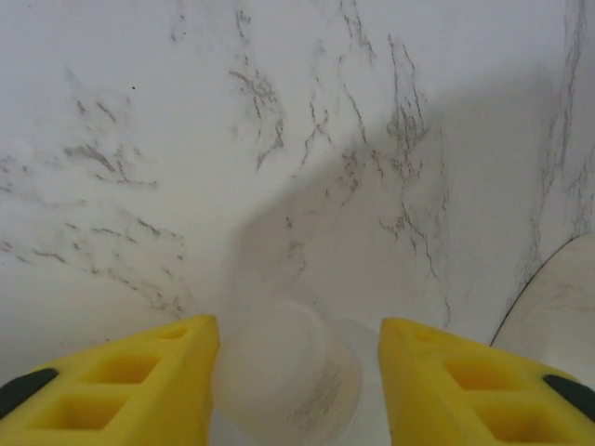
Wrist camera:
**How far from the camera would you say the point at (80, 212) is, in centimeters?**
Around 8.1 cm.

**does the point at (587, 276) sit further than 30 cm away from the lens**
No.

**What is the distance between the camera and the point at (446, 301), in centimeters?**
Around 17.1 cm.

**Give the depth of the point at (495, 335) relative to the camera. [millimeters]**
Around 207 mm.

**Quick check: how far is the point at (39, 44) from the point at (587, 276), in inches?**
Around 10.1 in.

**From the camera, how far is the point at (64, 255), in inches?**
Around 3.2 in.

